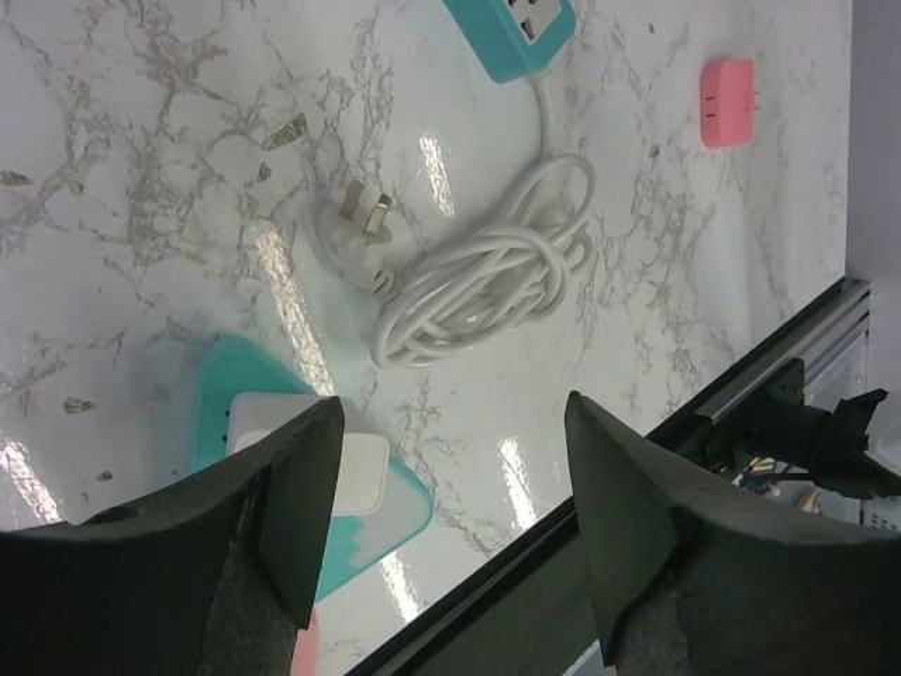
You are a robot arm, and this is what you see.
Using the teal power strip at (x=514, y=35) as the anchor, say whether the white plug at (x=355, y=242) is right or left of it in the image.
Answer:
Left.
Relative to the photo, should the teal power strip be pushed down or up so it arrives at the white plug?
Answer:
Down.
